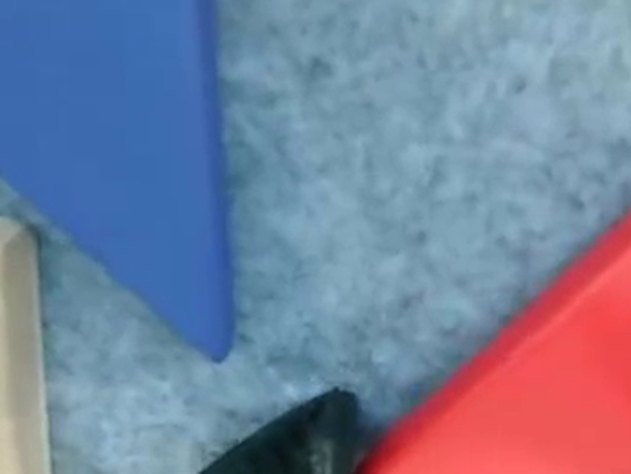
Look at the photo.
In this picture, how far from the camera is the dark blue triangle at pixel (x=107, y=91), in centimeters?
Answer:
9.1 cm.
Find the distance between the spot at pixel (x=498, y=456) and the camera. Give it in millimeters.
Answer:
104 mm.
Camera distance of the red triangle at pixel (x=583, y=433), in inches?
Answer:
4.0 in.
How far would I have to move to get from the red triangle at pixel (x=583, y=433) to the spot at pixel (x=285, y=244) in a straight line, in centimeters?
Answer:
4.6 cm.
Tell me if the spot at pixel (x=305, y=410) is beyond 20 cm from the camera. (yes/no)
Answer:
No.
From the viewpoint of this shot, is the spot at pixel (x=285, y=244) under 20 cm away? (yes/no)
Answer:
Yes.
